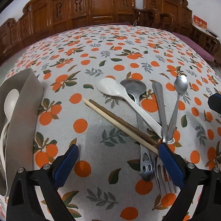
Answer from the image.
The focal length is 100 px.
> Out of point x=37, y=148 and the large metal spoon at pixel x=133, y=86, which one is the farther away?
The large metal spoon at pixel x=133, y=86.
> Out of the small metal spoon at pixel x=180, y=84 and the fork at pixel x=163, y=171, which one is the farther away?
The small metal spoon.
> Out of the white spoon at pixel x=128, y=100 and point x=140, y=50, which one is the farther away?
Point x=140, y=50.
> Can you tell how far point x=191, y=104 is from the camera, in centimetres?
~15.1 centimetres.
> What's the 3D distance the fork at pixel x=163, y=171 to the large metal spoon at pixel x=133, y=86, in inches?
~5.3 inches.
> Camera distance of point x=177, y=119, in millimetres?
~137 millimetres.
